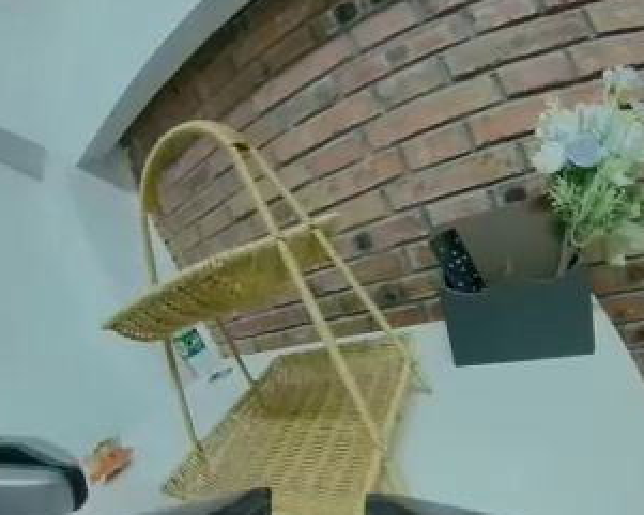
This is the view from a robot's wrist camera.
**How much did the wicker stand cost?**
Can't tell from the photo.

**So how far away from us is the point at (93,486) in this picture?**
15.1 inches

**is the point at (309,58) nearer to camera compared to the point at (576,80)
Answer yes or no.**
no

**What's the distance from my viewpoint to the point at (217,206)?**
31.4 inches

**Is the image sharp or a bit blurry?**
It is a bit blurry, with little fine detail.

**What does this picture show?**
A two-tier woven stand sits on a white surface beside a dark holder with pale flowers, in front of a brick-patterned wall.

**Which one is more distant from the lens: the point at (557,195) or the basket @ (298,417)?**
the basket @ (298,417)

